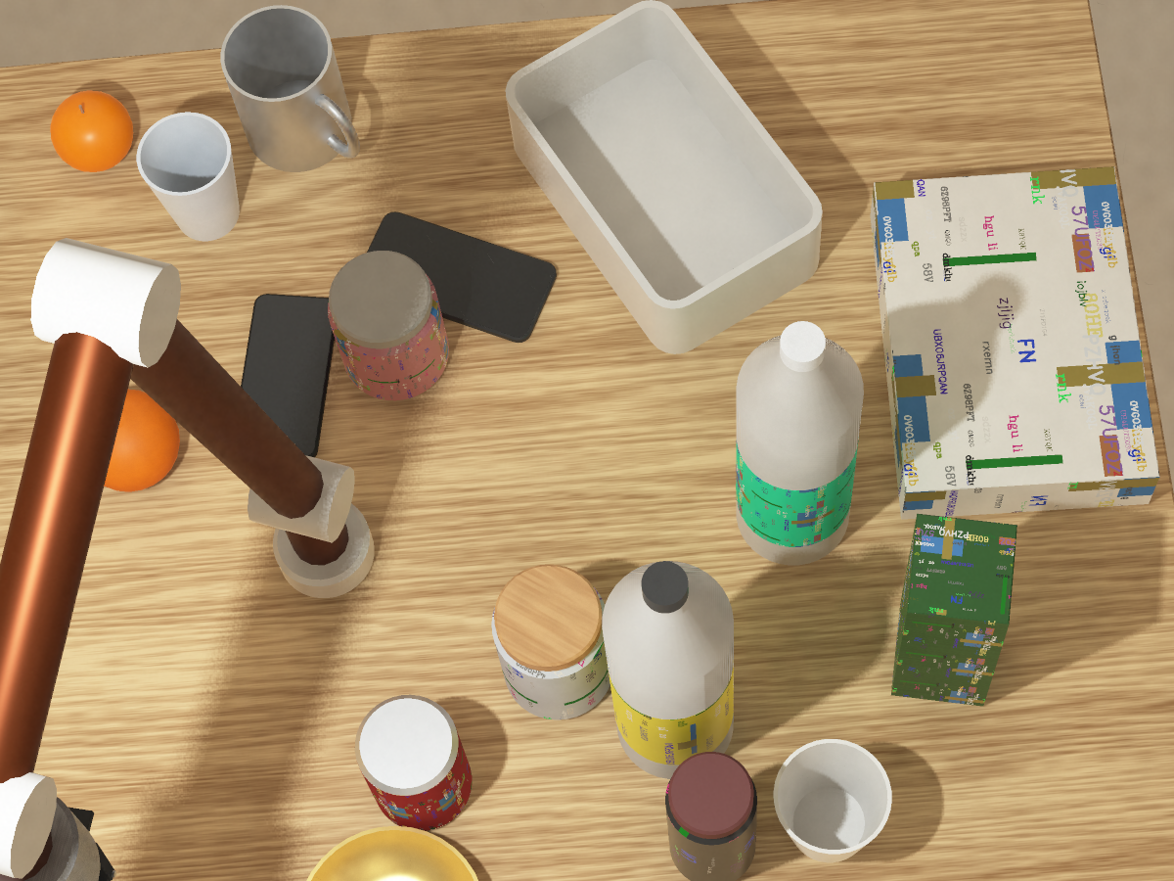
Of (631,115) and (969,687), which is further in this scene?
(631,115)

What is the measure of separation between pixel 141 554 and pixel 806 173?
2.037 feet

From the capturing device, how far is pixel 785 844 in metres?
1.848

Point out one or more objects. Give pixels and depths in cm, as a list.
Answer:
- can (414, 762): 177.4 cm
- mug (284, 69): 210.2 cm

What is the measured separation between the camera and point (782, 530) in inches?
73.45

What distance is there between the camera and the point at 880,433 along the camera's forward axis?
1971 millimetres

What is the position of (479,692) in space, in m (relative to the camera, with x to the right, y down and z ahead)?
(-0.081, 0.191, 1.906)

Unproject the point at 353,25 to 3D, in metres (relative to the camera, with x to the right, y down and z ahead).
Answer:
(-0.268, -0.477, 2.888)

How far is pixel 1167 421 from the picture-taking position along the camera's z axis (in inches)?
104.06

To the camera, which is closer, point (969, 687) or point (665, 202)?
point (969, 687)

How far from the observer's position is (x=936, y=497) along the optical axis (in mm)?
1903

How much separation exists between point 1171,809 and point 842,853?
262mm

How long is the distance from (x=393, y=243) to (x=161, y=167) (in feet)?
0.645

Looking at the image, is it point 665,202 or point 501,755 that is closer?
point 501,755

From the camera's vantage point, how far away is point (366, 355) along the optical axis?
1.924 meters

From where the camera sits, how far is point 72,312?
4.378 feet

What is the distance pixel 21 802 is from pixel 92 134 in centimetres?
84.5

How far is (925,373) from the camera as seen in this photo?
1.926 meters
